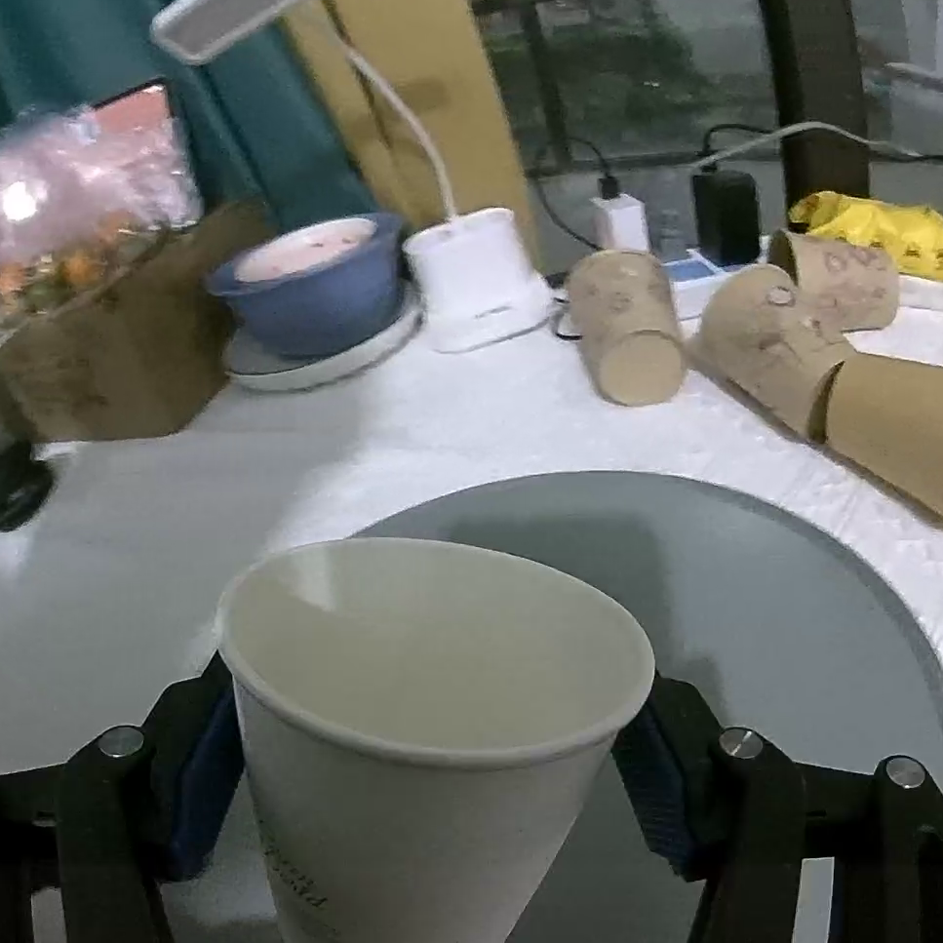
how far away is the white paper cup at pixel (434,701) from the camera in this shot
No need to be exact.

8 cm.

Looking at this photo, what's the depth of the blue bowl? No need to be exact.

43 cm.

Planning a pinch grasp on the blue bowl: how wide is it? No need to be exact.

13 cm.

